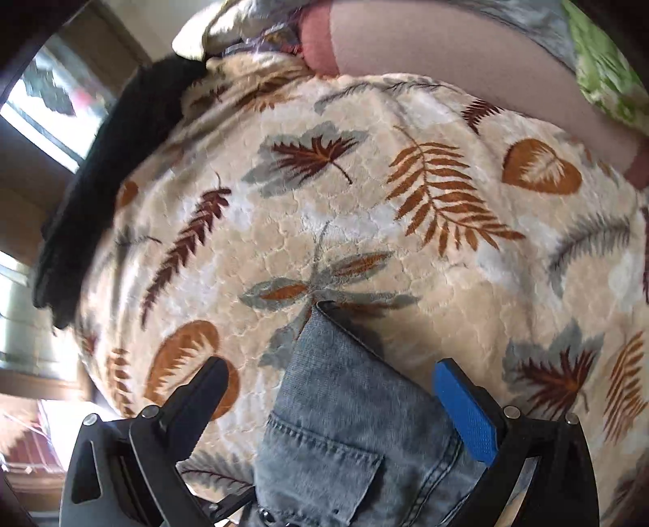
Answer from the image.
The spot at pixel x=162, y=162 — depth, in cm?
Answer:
About 34.3 cm
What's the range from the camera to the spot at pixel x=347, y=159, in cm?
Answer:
About 26.8 cm
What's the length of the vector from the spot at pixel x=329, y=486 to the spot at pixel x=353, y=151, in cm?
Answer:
About 33.3 cm
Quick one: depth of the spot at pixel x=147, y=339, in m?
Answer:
About 0.259 m
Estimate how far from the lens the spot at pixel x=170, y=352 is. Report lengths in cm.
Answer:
About 24.7 cm
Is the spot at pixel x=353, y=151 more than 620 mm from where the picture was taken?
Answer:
No
